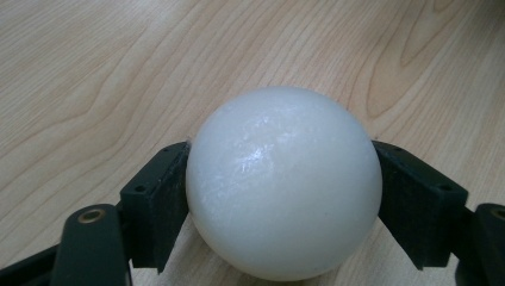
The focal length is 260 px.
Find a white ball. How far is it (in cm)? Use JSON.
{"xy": [285, 179], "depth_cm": 6.9}
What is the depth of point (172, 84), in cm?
13.5
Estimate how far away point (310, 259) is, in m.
0.069
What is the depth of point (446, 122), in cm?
12.6
